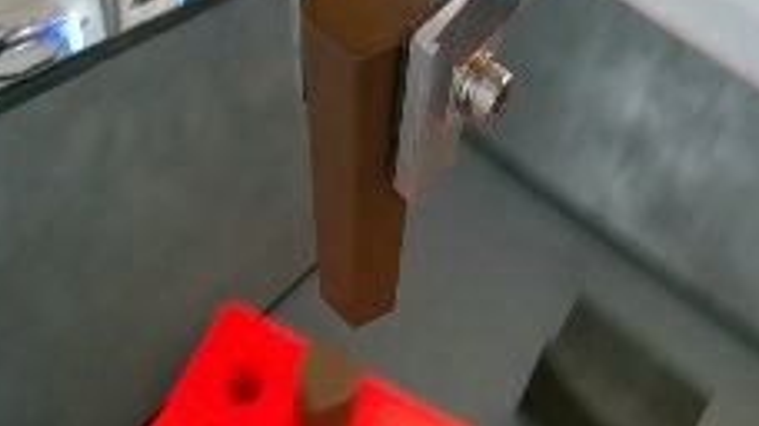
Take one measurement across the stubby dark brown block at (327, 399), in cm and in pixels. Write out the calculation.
Actual size ~ 3.4 cm
Endpoints: (301, 394), (353, 404)
Size in pixels = sqrt((353 - 301)**2 + (404 - 394)**2) = 53 px
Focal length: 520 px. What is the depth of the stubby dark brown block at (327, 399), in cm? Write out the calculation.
Distance = focal length * actual size / size in pixels = 520 * 3.4 / 53 = 33.4 cm
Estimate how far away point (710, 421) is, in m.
0.46
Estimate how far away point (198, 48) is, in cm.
46.3
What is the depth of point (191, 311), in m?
0.44
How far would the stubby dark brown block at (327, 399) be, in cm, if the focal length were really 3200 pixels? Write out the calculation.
Distance = focal length * actual size / size in pixels = 3200 * 3.4 / 53 = 205.3 cm
